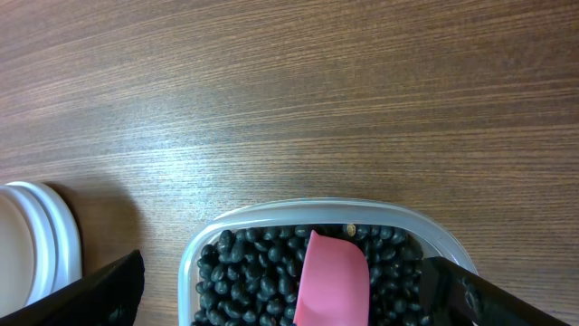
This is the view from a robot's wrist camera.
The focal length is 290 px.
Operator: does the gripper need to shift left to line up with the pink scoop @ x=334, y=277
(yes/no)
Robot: no
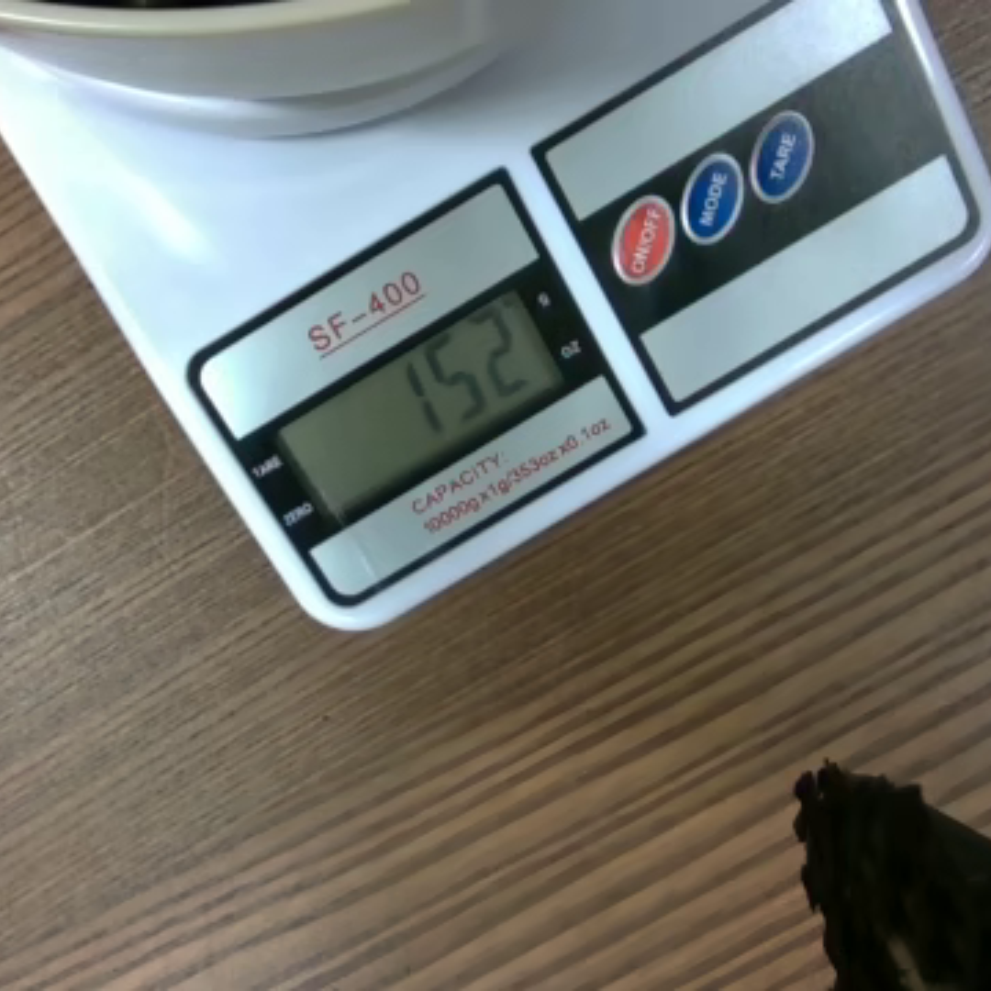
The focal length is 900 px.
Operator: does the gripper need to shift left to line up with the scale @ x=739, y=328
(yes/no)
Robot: no
